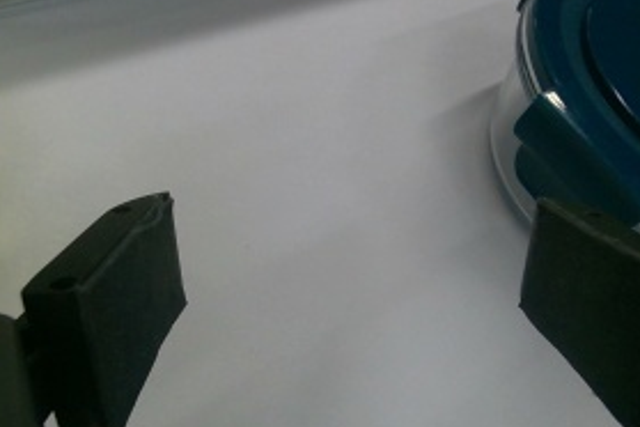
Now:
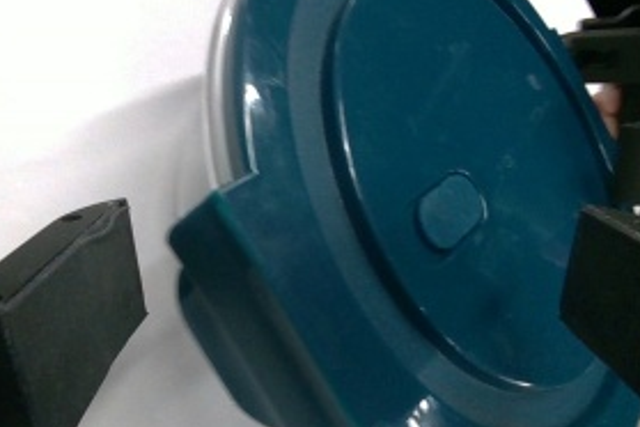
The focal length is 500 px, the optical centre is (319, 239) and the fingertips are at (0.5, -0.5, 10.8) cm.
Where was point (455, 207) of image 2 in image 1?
out of view
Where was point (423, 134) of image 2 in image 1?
out of view
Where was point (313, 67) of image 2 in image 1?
[575, 42]
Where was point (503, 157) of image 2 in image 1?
out of view
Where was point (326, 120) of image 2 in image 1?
[588, 64]
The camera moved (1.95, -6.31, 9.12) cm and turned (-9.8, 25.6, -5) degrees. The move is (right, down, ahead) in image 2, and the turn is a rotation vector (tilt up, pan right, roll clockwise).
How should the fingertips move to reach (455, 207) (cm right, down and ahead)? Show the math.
In image 1: out of view, so can't triangulate
Estimated depth ≈ 10.3 cm
Right of the camera = (x − centre x) × depth ÷ focal length = (455 − 319) × 10.3 ÷ 500 = 2.8 cm
Down from the camera = (y − centre y) × depth ÷ focal length = (207 − 239) × 10.3 ÷ 500 = -0.7 cm
Offset = (right, down, depth) − fingertips = (2.8, -0.7, 10.3) − (0.5, -0.5, 10.8) = (2.3, -0.2, -0.5) cm
Would the fingertips close on that exact spot? maybe
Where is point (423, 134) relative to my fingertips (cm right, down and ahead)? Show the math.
In image 1: out of view, so can't triangulate
Estimated depth ≈ 10.5 cm
Right of the camera = (x − centre x) × depth ÷ focal length = (423 − 319) × 10.5 ÷ 500 = 2.2 cm
Down from the camera = (y − centre y) × depth ÷ focal length = (134 − 239) × 10.5 ÷ 500 = -2.2 cm
Offset = (right, down, depth) − fingertips = (2.2, -2.2, 10.5) − (0.5, -0.5, 10.8) = (1.7, -1.7, -0.3) cm
Would the fingertips close on that exact spot? maybe
